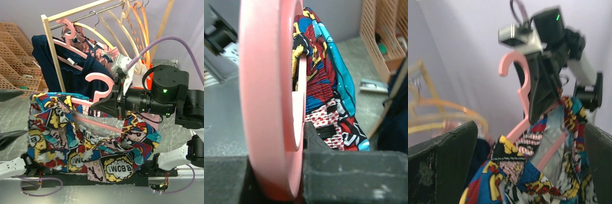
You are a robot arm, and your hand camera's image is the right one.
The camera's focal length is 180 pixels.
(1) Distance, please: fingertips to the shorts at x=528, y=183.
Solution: Distance from the claw tips to the shorts at x=528, y=183 is estimated at 17.8 centimetres.
